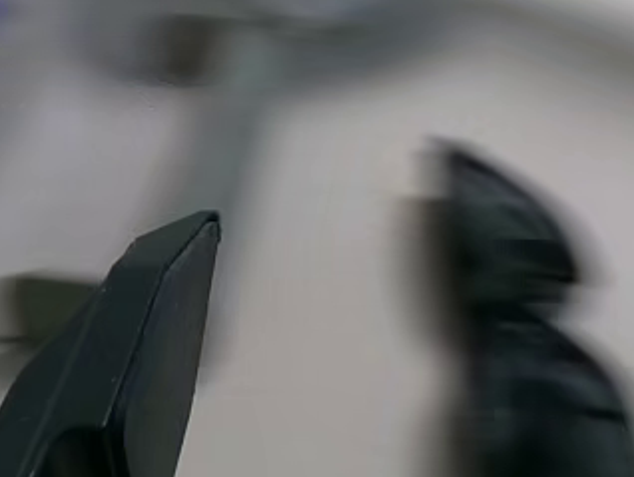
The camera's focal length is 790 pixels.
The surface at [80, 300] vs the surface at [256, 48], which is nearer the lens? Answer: surface at [80, 300]
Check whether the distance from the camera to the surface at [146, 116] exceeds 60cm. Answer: no
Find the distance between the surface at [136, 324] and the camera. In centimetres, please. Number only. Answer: 9.3
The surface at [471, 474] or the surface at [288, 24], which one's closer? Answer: surface at [471, 474]
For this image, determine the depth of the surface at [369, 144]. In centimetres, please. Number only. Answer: 31.0
